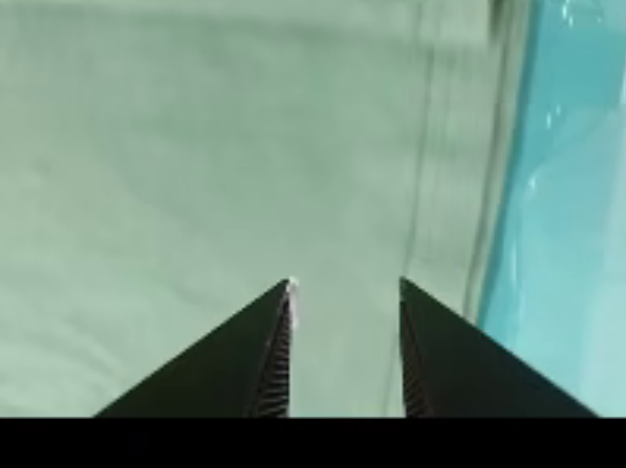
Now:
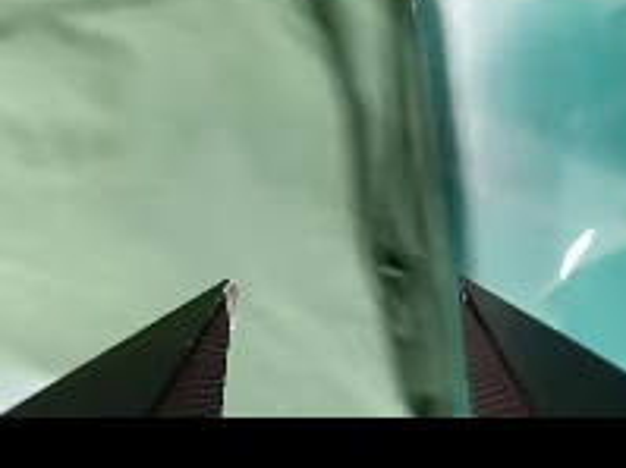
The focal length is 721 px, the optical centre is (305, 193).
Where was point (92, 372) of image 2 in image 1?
on the gripper
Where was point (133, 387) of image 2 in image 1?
on the gripper
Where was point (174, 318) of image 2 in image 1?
on the gripper
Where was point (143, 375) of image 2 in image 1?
on the gripper
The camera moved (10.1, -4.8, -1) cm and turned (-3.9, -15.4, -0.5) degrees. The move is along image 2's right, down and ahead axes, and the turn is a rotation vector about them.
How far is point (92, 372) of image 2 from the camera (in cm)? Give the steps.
In image 1: it moves with the camera, so can't triangulate
Depth ≈ 11.9 cm
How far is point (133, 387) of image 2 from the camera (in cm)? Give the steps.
In image 1: it moves with the camera, so can't triangulate
Depth ≈ 11.4 cm
